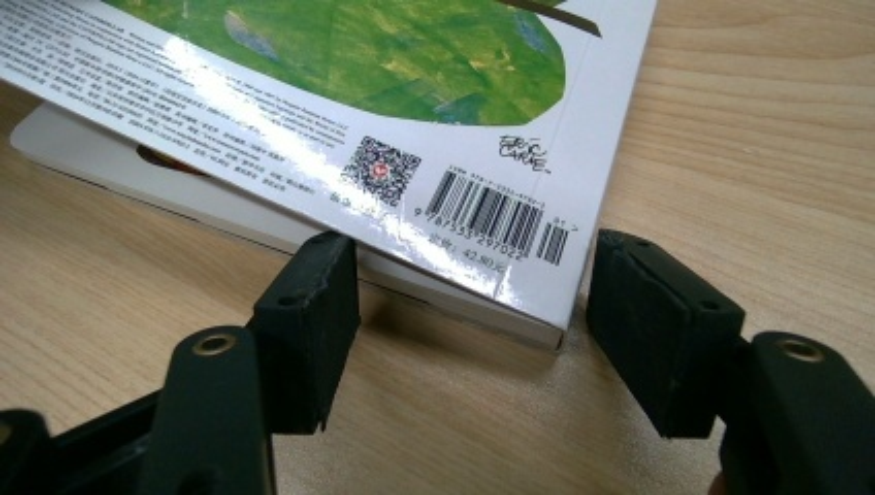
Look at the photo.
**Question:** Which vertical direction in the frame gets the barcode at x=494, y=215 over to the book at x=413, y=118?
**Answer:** up

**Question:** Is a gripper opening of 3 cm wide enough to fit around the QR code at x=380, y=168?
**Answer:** yes

